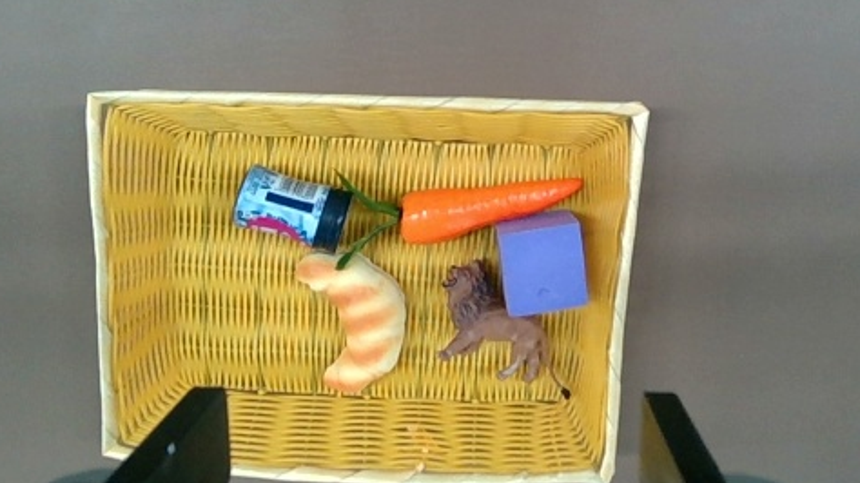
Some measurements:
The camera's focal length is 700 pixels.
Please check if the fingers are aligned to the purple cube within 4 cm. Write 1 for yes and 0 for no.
0

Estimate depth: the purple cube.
50.6 cm

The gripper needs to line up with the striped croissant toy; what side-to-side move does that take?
7.9 cm to the left

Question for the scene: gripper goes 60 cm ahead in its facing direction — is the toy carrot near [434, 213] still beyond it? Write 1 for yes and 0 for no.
0

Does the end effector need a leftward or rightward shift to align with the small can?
Left

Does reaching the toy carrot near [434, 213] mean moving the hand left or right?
Left

